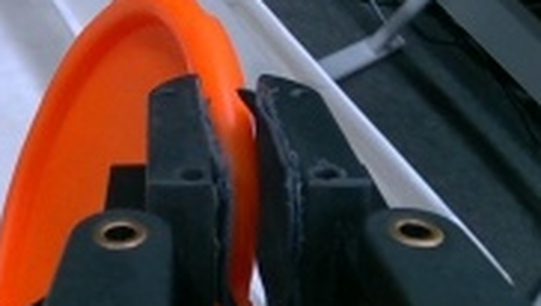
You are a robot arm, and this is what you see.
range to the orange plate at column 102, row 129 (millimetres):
209
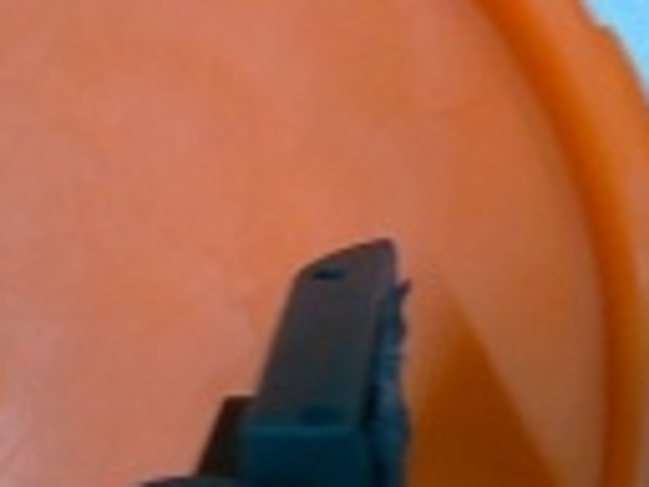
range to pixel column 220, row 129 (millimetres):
117
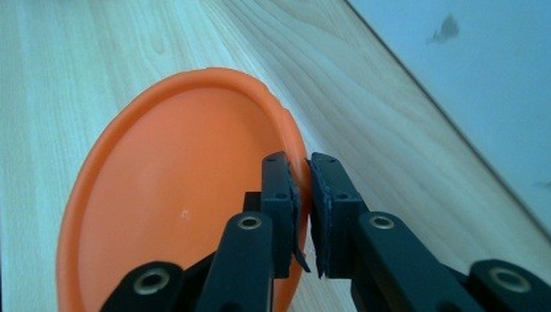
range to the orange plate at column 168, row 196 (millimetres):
161
